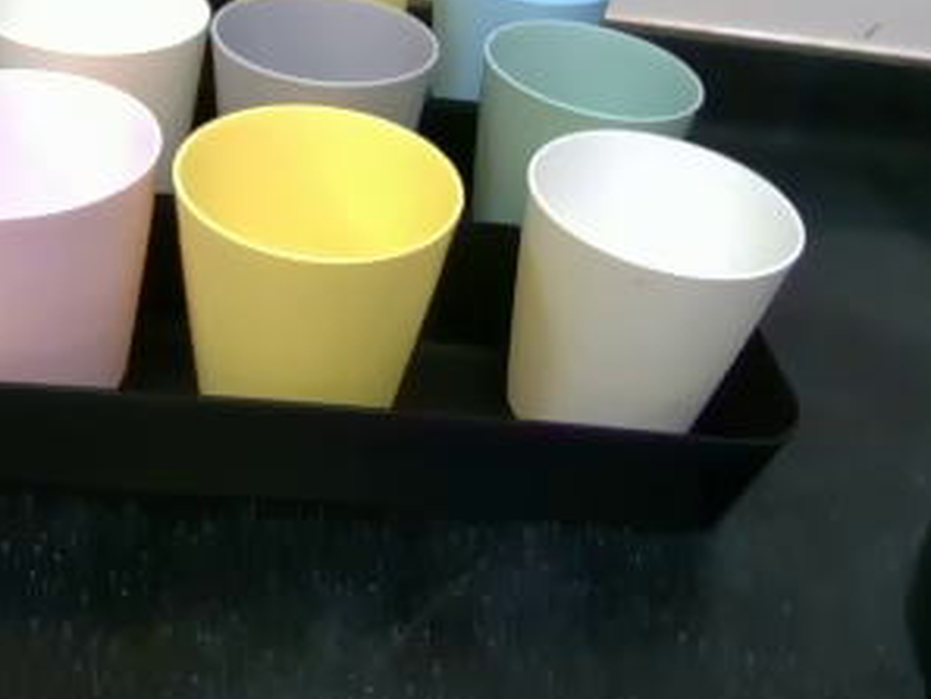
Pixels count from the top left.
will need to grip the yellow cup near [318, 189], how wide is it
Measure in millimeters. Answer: 65mm.
